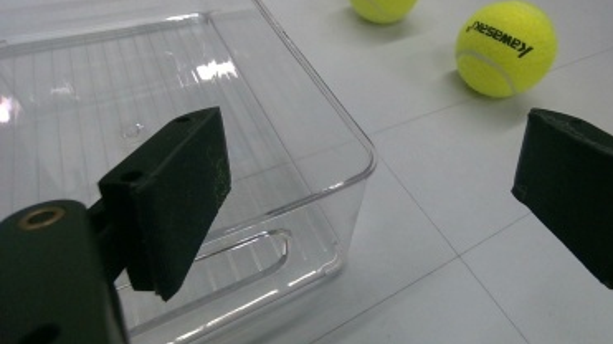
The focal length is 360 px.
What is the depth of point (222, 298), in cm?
14.7
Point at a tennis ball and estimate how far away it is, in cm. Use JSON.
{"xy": [506, 38], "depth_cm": 22.9}
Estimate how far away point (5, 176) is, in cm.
18.0
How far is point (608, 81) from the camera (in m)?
0.311
